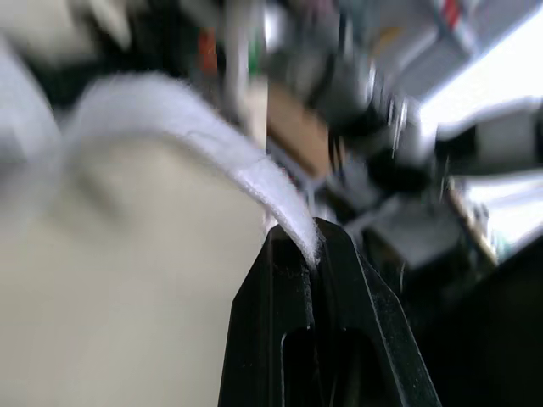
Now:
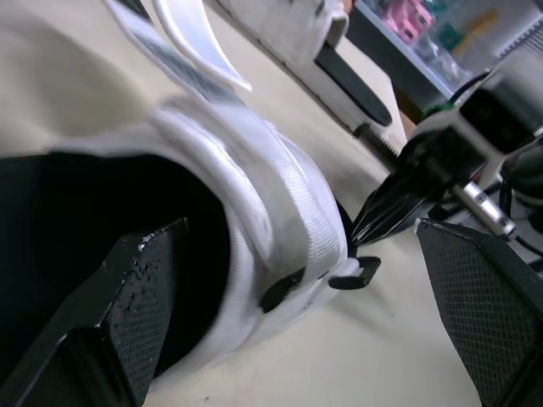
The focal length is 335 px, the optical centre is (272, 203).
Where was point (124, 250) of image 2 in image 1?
on the gripper
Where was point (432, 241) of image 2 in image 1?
on the gripper
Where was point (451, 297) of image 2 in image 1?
on the gripper
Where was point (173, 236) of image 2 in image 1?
on the gripper
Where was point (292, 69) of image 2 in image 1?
out of view
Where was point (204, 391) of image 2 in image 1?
out of view
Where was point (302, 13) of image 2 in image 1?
out of view
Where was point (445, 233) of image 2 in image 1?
on the gripper
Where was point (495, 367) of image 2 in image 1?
on the gripper
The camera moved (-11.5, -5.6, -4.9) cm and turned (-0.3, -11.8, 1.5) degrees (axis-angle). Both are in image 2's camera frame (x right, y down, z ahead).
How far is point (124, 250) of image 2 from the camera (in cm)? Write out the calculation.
Match in image 1: it moves with the camera, so can't triangulate
Estimated depth ≈ 7.1 cm
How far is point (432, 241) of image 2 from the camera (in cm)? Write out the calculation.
Match in image 1: it moves with the camera, so can't triangulate
Estimated depth ≈ 9.3 cm
